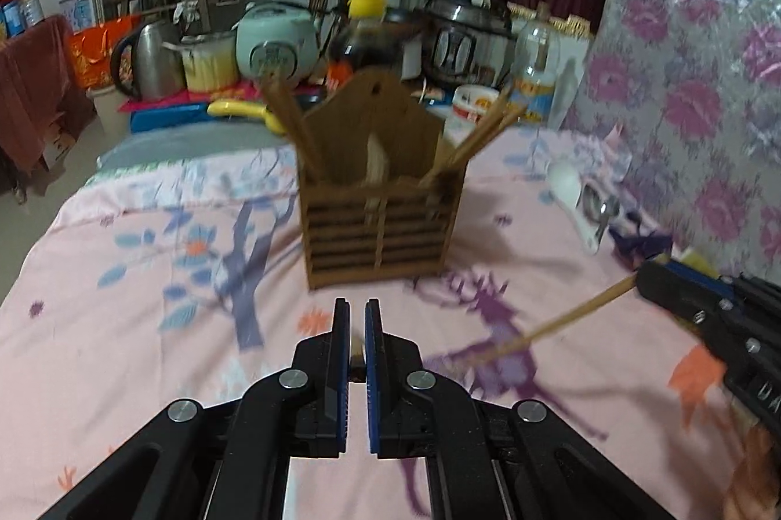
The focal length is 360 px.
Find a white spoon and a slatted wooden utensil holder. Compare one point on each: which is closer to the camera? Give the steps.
White spoon: pixel (566, 185), depth ≈ 49.8 cm
Slatted wooden utensil holder: pixel (370, 222), depth ≈ 31.5 cm
Comparison: 31.5 < 49.8
Closer: slatted wooden utensil holder
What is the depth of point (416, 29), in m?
0.779
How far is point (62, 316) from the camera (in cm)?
27.8
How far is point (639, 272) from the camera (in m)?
0.122
